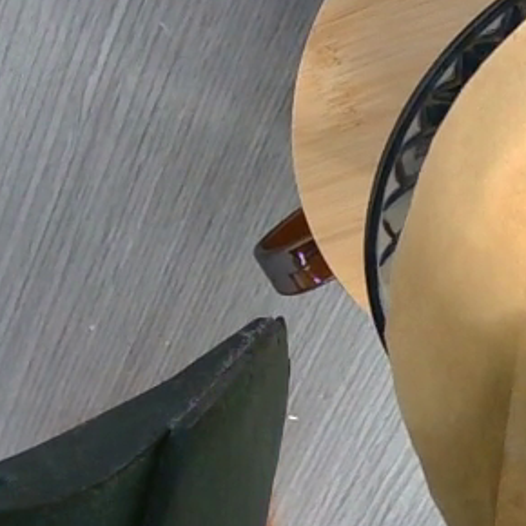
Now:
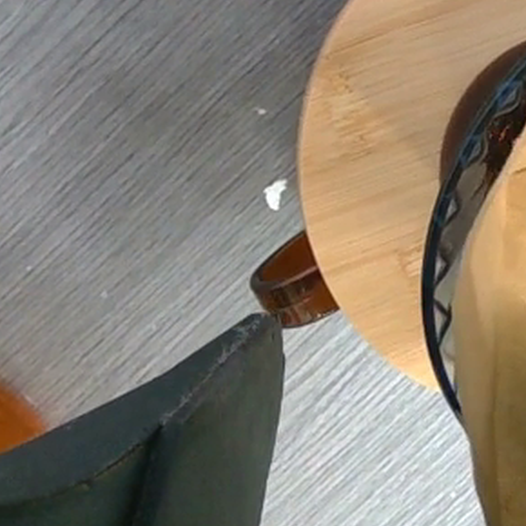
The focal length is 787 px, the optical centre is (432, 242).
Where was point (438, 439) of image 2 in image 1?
out of view
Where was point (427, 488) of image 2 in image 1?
out of view
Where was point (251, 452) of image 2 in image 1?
on the gripper
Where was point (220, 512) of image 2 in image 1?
on the gripper
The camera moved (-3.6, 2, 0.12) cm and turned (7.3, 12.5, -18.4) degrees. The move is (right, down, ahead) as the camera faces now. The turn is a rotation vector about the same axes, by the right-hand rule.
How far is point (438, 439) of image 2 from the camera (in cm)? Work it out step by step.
In image 1: out of view, so can't triangulate
Depth by eye ≈ 29.7 cm
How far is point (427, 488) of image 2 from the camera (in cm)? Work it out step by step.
In image 1: out of view, so can't triangulate
Depth by eye ≈ 30.1 cm
